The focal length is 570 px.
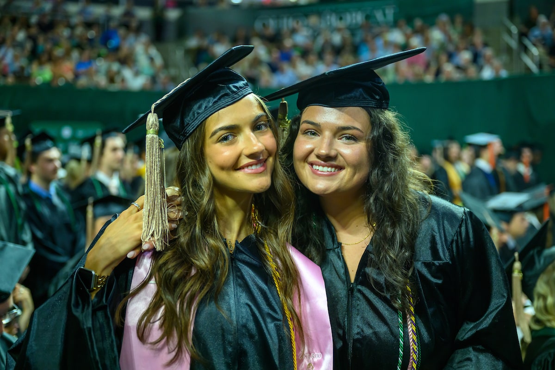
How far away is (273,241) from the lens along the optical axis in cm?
213

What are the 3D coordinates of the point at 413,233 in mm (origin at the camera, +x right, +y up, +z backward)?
(537, -193, -2246)

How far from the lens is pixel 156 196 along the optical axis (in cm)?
193

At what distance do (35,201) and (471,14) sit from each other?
38.3ft

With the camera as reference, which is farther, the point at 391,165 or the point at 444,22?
the point at 444,22

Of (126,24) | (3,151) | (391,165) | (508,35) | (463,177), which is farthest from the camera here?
(126,24)

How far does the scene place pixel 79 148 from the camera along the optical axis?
946cm

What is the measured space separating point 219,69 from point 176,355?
1009mm

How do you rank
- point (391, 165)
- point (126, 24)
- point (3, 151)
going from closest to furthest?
1. point (391, 165)
2. point (3, 151)
3. point (126, 24)

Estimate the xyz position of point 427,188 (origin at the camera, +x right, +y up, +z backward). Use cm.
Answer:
(67, -1, -255)

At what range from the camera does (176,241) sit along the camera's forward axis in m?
1.99

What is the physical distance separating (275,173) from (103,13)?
572 inches

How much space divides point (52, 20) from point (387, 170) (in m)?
13.5

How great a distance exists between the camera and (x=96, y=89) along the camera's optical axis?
394 inches

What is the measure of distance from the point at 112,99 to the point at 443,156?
19.8ft

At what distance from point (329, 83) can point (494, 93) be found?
8840 millimetres

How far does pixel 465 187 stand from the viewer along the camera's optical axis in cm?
845

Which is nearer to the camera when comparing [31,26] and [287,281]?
[287,281]

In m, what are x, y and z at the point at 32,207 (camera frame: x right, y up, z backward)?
(-2.30, -0.21, -5.32)

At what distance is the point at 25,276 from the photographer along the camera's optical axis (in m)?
4.54

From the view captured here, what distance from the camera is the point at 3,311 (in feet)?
8.67

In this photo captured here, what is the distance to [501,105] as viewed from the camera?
10.2 m
